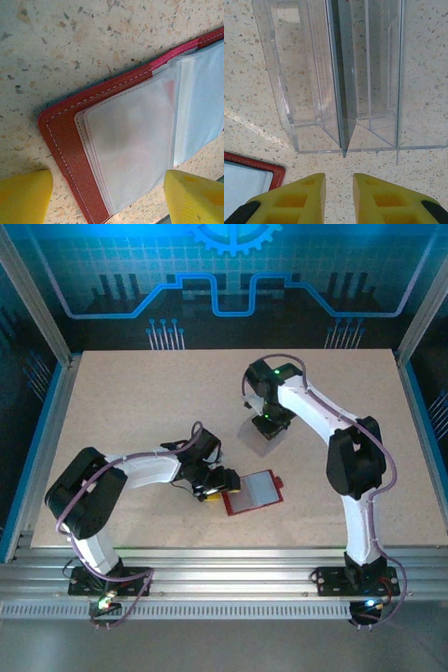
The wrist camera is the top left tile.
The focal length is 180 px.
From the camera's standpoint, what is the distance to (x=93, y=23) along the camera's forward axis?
2.76 inches

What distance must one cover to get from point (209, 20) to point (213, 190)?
3.72 inches

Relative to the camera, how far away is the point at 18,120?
69 mm

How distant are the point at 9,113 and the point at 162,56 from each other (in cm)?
7.6

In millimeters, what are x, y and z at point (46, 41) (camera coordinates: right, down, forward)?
(-23, -25, 63)

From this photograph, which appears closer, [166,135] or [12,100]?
[12,100]

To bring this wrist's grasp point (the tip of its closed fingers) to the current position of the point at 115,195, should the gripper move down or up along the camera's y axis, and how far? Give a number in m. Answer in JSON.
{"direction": "down", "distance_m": 0.021}

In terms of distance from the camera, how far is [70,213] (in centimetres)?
11.4

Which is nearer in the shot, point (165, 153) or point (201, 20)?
point (201, 20)

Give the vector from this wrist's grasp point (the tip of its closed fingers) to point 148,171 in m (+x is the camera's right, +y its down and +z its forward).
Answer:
(0.028, 0.007, 0.033)

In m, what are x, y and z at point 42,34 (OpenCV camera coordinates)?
(-0.024, -0.027, 0.061)

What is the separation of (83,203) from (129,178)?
32 mm

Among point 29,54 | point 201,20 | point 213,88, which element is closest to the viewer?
point 29,54

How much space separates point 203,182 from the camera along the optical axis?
7.4cm

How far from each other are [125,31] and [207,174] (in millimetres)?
240

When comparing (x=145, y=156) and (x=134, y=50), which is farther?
(x=145, y=156)

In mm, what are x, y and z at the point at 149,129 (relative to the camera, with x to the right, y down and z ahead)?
(21, 10, 105)

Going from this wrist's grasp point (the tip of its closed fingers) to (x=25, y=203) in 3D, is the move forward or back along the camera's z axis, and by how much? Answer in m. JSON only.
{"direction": "back", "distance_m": 0.028}

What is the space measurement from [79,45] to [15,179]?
62 mm

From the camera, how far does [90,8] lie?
6.7cm

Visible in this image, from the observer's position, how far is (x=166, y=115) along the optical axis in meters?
0.107

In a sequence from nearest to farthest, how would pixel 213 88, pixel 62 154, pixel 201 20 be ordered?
pixel 62 154
pixel 201 20
pixel 213 88

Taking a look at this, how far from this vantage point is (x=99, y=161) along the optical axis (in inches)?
3.74

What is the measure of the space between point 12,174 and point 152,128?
7.5 cm

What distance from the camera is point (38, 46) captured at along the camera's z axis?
6.2 centimetres

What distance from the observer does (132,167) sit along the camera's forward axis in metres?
0.114

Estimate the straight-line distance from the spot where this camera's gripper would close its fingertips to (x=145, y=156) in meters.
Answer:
0.033
